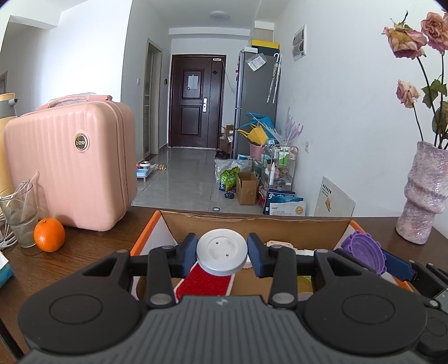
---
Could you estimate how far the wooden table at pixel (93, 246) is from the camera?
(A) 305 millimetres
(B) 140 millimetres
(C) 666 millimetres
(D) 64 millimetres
(A)
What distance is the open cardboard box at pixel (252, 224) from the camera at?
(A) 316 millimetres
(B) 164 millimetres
(A)
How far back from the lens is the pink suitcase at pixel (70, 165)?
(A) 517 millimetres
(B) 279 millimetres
(B)
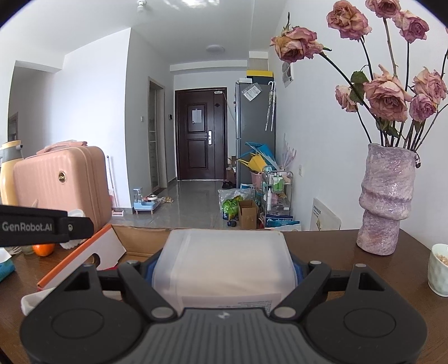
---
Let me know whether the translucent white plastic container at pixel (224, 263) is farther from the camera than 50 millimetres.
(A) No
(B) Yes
(B)
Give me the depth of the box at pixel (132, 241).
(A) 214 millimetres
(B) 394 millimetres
(B)
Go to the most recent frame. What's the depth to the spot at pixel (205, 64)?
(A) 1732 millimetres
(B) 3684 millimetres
(B)
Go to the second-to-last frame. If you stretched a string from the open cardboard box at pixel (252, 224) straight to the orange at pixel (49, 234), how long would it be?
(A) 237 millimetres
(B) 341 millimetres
(B)
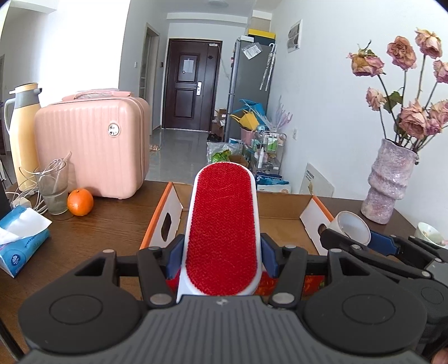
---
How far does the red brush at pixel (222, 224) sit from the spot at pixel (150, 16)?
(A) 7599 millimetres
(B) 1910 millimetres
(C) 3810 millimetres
(C)
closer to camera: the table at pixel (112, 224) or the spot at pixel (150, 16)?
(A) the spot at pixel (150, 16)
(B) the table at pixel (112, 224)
(B)
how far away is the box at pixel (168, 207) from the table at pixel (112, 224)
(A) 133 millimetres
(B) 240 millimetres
(A)
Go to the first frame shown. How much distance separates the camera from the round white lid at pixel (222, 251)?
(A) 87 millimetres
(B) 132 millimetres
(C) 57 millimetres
(B)
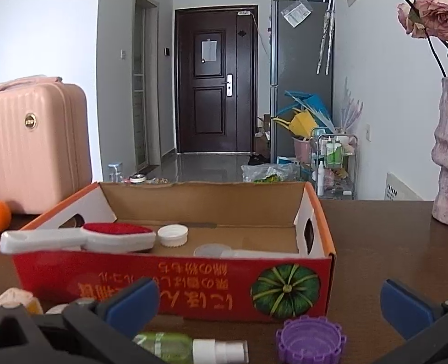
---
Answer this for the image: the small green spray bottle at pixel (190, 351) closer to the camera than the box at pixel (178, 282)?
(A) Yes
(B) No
(A)
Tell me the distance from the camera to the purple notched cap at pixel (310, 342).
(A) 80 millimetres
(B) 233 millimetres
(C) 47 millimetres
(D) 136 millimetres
(B)
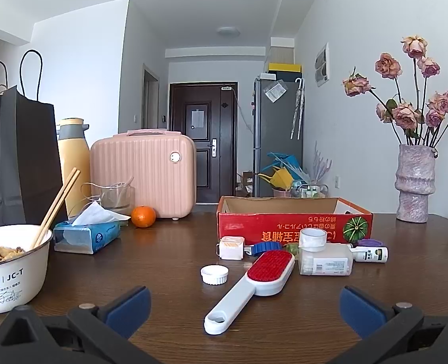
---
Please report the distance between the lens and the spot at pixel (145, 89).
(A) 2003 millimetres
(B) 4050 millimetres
(B)
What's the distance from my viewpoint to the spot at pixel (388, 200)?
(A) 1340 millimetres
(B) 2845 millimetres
(A)
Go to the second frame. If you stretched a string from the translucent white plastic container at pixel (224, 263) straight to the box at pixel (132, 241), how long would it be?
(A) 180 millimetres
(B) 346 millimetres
(B)
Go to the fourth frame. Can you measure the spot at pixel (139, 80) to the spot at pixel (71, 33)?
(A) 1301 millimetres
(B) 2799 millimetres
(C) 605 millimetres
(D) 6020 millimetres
(A)
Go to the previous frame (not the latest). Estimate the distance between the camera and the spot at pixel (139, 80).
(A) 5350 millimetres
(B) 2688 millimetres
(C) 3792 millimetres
(C)
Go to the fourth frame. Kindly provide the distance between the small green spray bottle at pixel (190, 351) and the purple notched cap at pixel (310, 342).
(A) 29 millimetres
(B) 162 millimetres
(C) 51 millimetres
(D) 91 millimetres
(D)
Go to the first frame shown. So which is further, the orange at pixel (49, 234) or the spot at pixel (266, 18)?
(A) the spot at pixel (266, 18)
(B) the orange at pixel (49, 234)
(A)
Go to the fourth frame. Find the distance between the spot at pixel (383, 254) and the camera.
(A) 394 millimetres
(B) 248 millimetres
(A)
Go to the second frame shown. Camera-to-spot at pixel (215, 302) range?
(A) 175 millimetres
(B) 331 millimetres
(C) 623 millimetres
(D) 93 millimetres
(D)
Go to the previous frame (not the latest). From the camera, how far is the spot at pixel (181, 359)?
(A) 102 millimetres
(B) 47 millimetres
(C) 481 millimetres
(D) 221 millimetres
(D)
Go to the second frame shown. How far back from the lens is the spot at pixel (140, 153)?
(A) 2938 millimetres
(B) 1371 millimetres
(A)
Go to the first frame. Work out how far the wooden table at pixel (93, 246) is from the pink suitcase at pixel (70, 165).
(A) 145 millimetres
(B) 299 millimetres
(A)
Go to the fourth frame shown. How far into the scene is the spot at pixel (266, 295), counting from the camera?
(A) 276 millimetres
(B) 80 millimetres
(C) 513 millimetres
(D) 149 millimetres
(A)
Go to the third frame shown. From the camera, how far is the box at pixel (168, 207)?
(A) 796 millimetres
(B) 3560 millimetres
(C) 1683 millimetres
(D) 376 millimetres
(D)
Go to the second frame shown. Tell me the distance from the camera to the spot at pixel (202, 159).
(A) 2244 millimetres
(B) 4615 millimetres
(B)
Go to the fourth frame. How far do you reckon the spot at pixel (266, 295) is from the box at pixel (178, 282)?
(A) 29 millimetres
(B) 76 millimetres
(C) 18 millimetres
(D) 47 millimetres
(B)
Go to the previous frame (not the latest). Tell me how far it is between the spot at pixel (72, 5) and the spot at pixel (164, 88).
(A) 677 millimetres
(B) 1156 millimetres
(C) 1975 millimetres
(C)
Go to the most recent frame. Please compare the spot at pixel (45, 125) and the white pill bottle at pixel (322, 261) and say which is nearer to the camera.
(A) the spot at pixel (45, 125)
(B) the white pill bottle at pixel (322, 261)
(B)
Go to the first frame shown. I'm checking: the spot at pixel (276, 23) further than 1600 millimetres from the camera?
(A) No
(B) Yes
(B)
